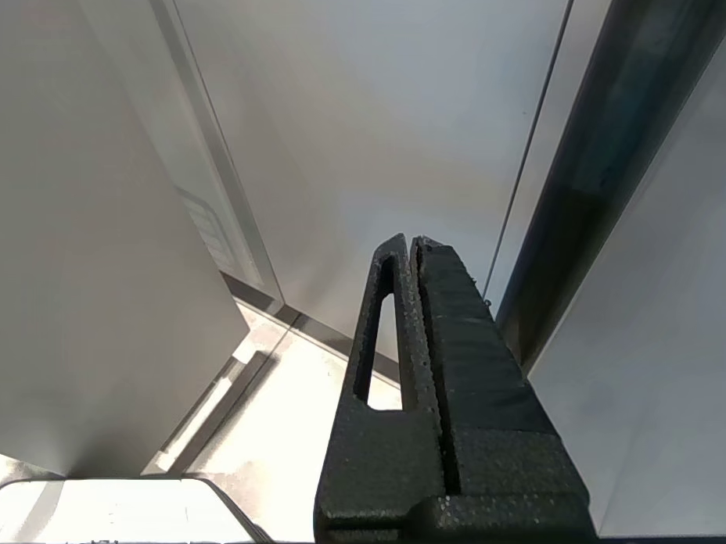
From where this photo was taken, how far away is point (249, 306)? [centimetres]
Close to 86.6 centimetres.
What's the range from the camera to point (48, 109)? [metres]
Roughly 0.375 metres from the viewpoint.
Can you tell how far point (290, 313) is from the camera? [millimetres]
That's 882 millimetres.
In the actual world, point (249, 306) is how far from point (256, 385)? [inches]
Roughly 5.4 inches in a straight line.
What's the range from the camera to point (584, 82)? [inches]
I'd say 10.8 inches.
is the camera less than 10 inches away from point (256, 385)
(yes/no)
no
